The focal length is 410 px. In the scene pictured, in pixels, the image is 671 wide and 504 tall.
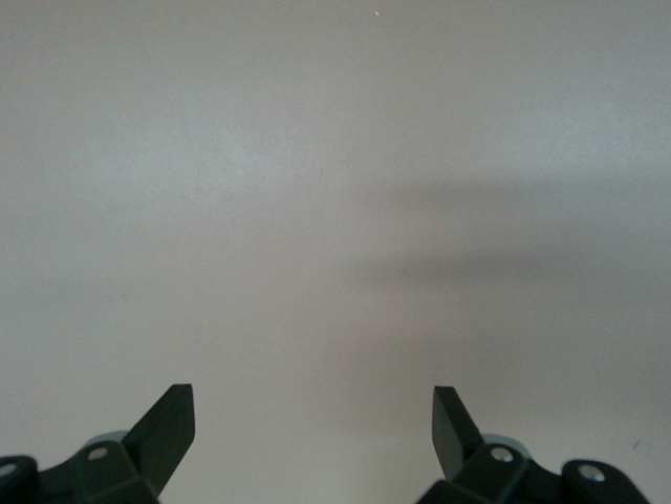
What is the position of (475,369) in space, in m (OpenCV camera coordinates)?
(0.187, 0.152, 0.554)

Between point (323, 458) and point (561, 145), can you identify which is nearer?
point (561, 145)

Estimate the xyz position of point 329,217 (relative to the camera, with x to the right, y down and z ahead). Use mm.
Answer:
(-11, -51, 521)

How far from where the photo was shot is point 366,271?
1.752ft

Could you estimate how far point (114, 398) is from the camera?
0.583 meters

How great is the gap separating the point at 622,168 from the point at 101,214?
2.169 feet

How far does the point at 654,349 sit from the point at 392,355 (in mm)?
348

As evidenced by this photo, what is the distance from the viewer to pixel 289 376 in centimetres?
56.8

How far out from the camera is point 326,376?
56.6 cm

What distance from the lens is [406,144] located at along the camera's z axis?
1.635 ft

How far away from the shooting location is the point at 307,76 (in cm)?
48.9

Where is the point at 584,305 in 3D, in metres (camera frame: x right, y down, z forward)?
(0.323, 0.062, 0.530)

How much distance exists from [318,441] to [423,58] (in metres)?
0.527

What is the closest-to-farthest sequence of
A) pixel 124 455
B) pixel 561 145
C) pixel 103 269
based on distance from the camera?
1. pixel 124 455
2. pixel 561 145
3. pixel 103 269

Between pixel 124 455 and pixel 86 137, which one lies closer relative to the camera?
pixel 124 455

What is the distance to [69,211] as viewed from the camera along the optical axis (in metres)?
0.533

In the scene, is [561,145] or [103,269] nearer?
[561,145]

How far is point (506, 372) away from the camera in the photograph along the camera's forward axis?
55.2cm

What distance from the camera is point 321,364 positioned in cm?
56.3

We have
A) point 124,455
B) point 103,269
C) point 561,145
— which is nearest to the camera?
point 124,455

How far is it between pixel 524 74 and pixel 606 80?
0.095 metres

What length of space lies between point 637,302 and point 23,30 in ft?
2.770

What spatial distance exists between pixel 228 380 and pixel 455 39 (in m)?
0.529
